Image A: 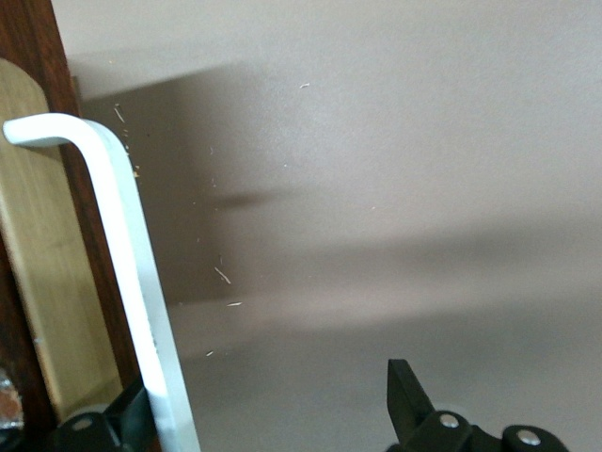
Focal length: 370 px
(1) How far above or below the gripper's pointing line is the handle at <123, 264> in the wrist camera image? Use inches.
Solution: Moving 2.2in up aligns it.
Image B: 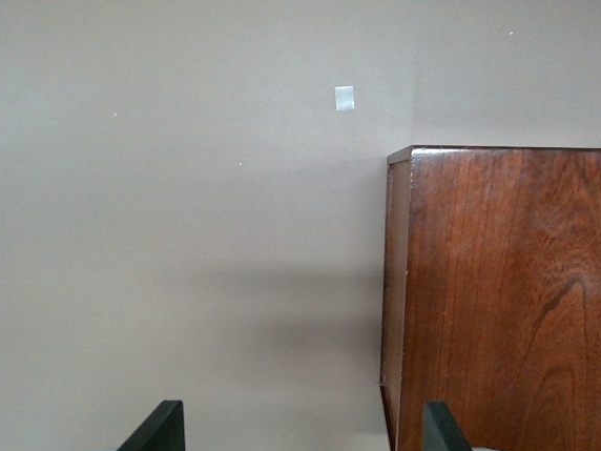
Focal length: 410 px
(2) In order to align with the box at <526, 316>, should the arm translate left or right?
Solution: Right, that's it.
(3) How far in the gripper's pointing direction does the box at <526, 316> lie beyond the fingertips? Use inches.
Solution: Roughly 8.3in ahead of the tips.
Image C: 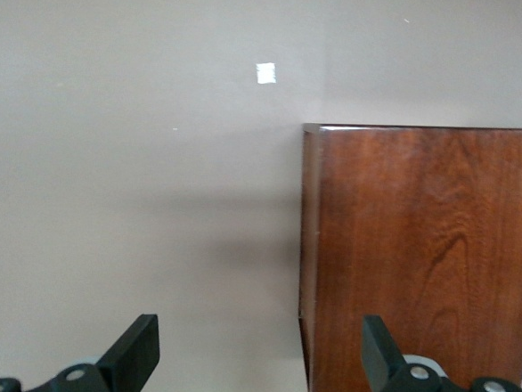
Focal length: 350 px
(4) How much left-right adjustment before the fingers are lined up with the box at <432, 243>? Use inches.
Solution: I'd say 6.7in to the right.
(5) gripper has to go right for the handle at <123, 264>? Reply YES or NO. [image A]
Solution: NO.
